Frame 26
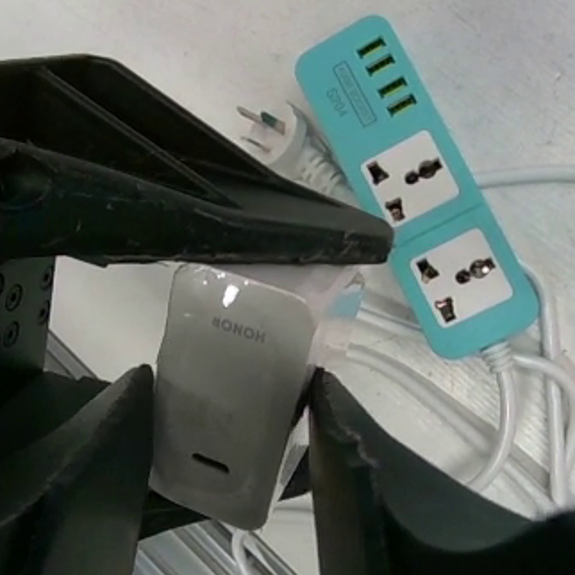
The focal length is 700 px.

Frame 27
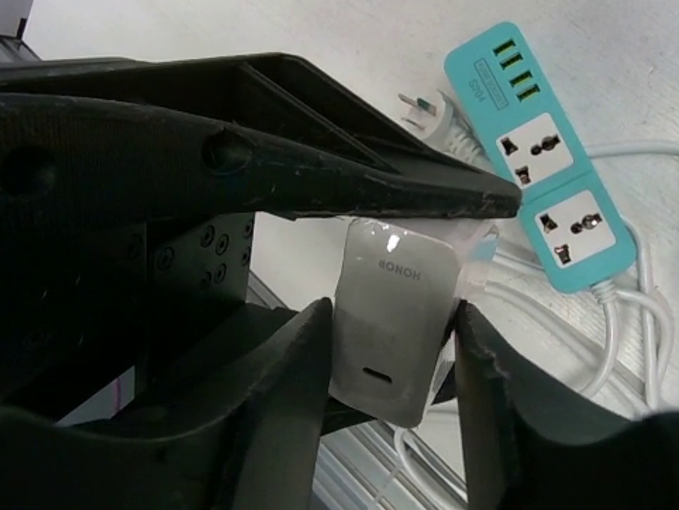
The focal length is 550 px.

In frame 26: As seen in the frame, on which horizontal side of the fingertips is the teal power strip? Right
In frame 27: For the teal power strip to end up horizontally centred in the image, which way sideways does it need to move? Left
